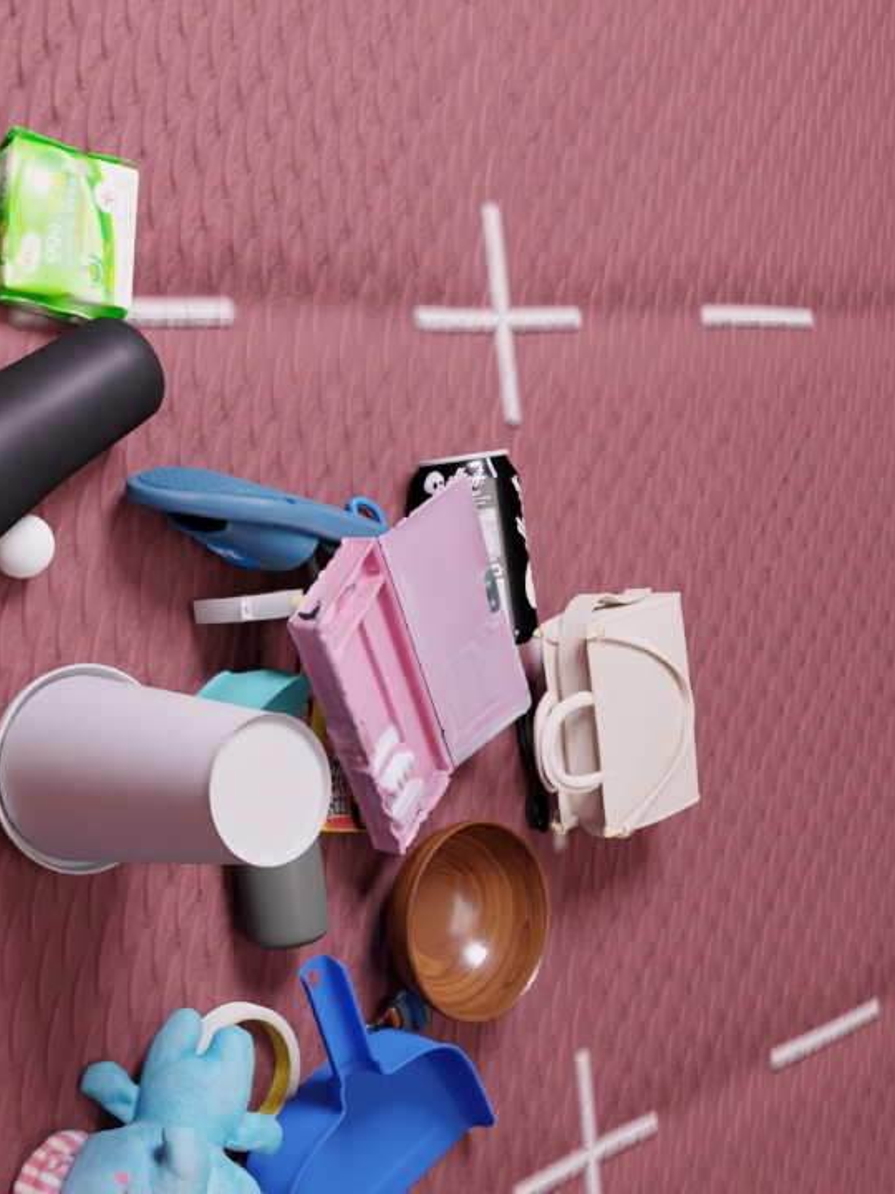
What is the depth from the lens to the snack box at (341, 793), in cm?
110.5
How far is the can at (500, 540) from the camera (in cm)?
115.7
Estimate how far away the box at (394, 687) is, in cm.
106.6
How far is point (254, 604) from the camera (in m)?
1.032
